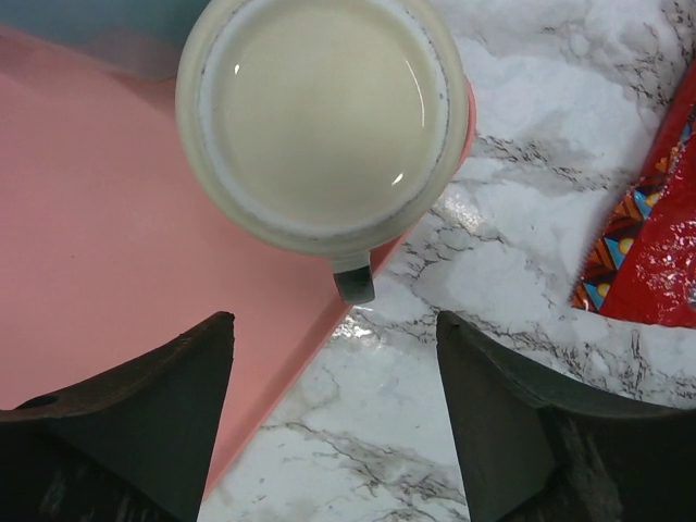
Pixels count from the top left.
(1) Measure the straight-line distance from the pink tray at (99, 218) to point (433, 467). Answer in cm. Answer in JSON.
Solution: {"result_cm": 24.0}
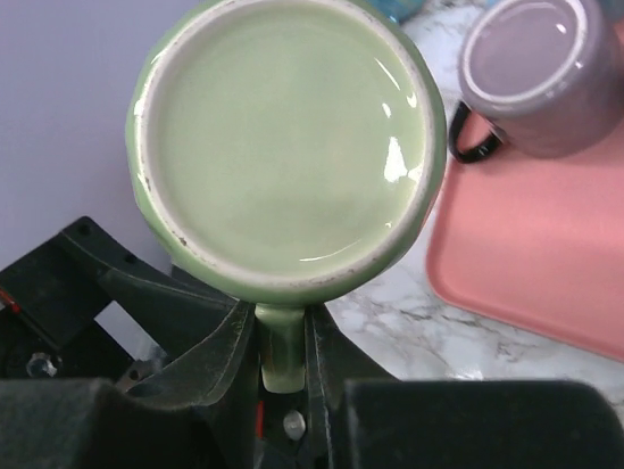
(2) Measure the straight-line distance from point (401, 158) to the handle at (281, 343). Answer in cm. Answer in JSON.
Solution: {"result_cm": 5.8}
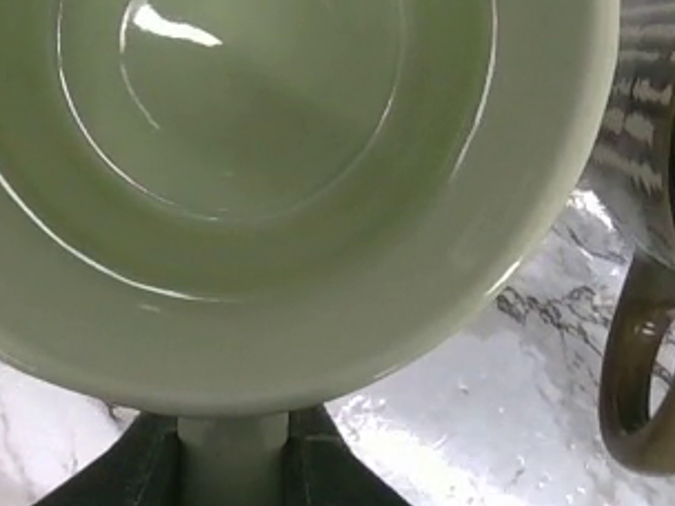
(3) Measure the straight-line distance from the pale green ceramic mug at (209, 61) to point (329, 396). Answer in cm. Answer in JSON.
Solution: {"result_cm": 6.6}
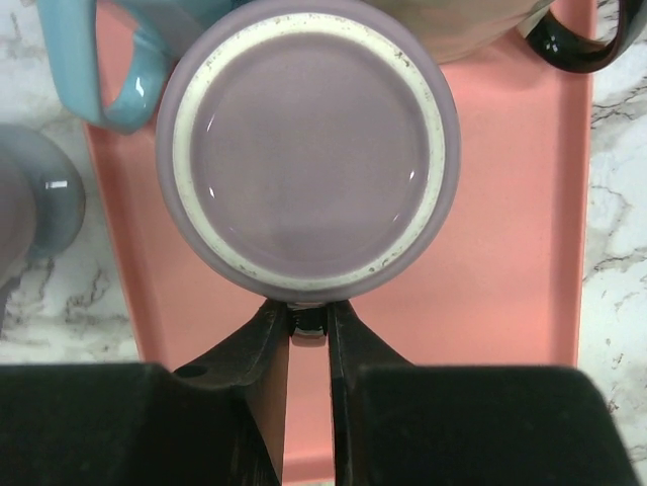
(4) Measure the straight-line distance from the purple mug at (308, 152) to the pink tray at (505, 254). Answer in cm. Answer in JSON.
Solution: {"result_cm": 13.9}
